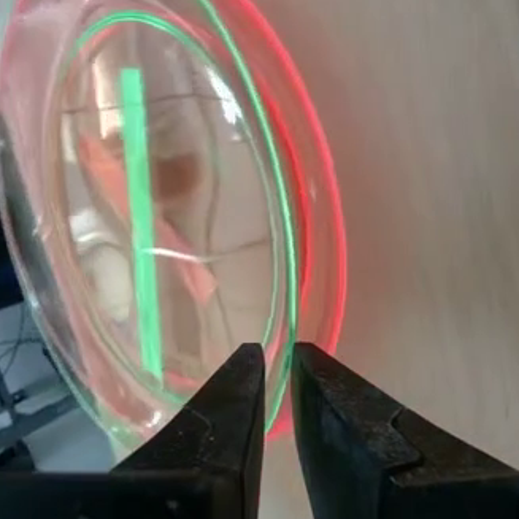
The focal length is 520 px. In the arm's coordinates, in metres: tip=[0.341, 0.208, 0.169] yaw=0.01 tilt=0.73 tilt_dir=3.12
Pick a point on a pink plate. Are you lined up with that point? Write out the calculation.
Pink plate: at (318, 211)
Where the gripper would land if lowered straight down: (342, 335)
Offset right in the picture ≈ -0.008 m
Offset up in the picture ≈ 0.030 m
Picture right, in the arm's axes = (cos(yaw), sin(yaw)) = (cos(0.01), sin(0.01)) = (1.000, 0.010)
Picture up, in the arm's axes = (-sin(yaw), cos(yaw)) = (-0.010, 1.000)
Move = offset right * picture right + offset up * picture up = -0.008 * (1.000, 0.010) + 0.030 * (-0.010, 1.000) = (-0.008, 0.030) m
Target = tip + move = (0.341, 0.208) + (-0.008, 0.030) = (0.333, 0.238) m
Length of the move = sqrt((-0.008)^2 + 0.030^2) = 0.031 m
Lined up (within 0.02 m)? 0.031 >= 0.02, so no
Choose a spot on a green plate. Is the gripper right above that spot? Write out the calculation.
Green plate: at (148, 226)
Where the gripper would land if lowered straight down: (342, 335)
Offset right in the picture ≈ -0.064 m
Offset up in the picture ≈ 0.019 m
Picture right, in the arm's axes = (cos(yaw), sin(yaw)) = (cos(0.01), sin(0.01)) = (1.000, 0.010)
Picture up, in the arm's axes = (-sin(yaw), cos(yaw)) = (-0.010, 1.000)
Move = offset right * picture right + offset up * picture up = -0.064 * (1.000, 0.010) + 0.019 * (-0.010, 1.000) = (-0.064, 0.018) m
Target = tip + move = (0.341, 0.208) + (-0.064, 0.018) = (0.277, 0.226) m
Length of the move = sqrt((-0.064)^2 + 0.018^2) = 0.066 m
Lined up (within 0.02 m)? 0.066 >= 0.02, so no
